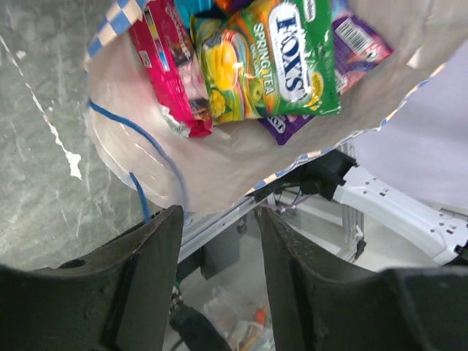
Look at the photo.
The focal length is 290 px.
**Does a 5.2 inches forward stroke of the gripper carry the fingertips past the green-yellow packet located at (270,58)?**
nope

**Compared with the purple packet located at (356,44), is the green-yellow packet located at (270,58) further right or left in the photo?**
left

**In the direction the gripper is pointing, would moving 5 inches take the fingertips beyond the purple packet located at (356,44)?**
nope

